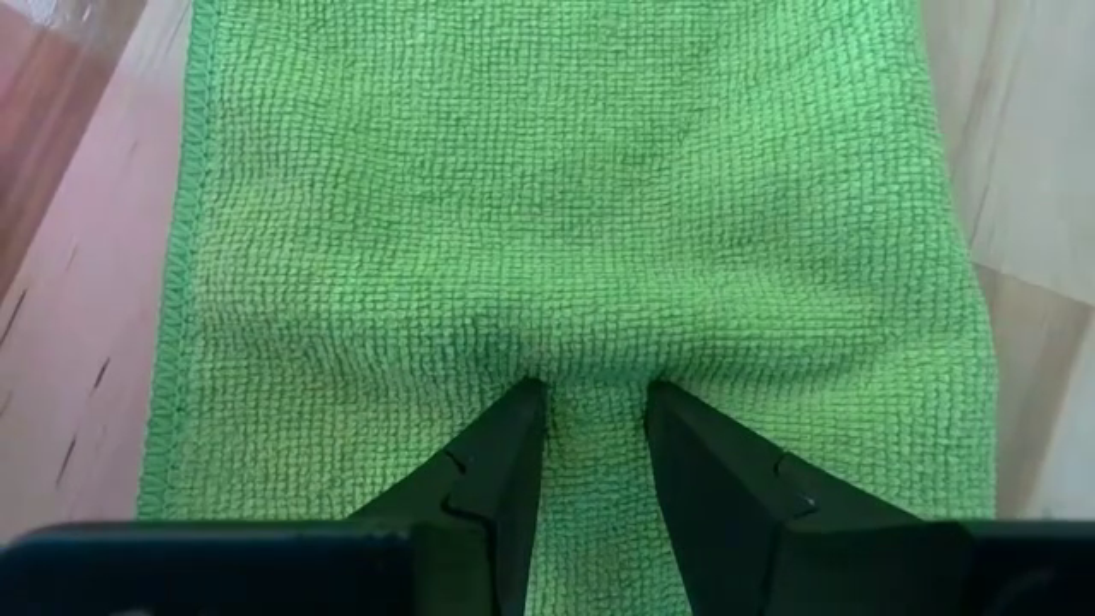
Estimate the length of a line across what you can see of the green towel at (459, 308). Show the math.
True size ~ 15.4 cm
Edges: (163, 308), (982, 308)
Size in pixels = 982 - 163 = 819 px
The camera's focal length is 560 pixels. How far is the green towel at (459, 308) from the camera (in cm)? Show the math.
Depth = focal length * true size / size in pixels = 560 * 15.4 / 819 = 10.5 cm
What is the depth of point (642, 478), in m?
0.106
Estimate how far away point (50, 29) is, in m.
0.110
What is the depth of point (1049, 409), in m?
0.110
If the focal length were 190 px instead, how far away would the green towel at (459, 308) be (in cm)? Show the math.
Depth = focal length * true size / size in pixels = 190 * 15.4 / 819 = 3.6 cm
